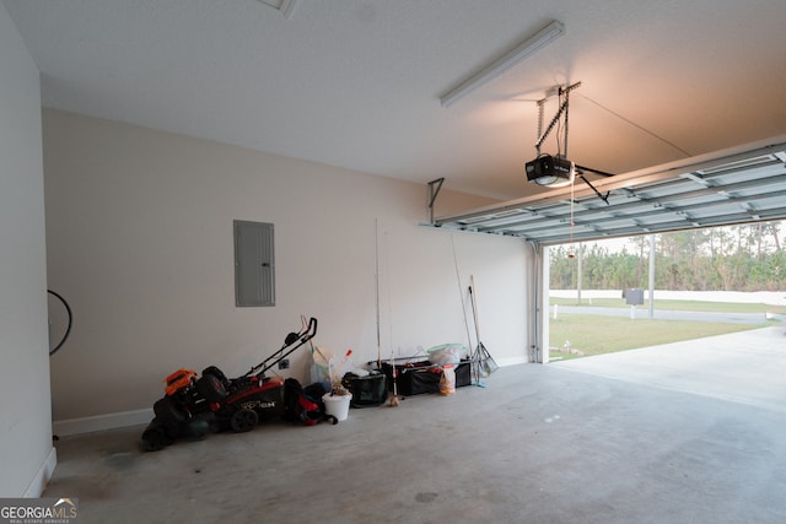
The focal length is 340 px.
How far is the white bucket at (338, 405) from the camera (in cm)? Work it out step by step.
Opposite edges: (322, 398), (352, 398)
Real span ≈ 32.9 cm
Apparent span = 352 - 322 = 30 px
Distance = focal length × real span / apparent span = 340 × 32.9 / 30 = 372.9 cm
